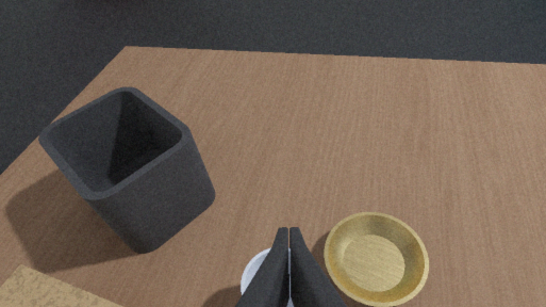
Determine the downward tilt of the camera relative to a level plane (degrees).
46

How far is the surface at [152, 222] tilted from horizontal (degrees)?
90

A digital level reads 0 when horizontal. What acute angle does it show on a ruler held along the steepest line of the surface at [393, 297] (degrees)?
45

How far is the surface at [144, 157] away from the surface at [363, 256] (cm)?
24.7

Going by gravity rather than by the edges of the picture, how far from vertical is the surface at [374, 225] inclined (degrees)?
46

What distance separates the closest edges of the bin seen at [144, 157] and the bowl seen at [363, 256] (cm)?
11.5

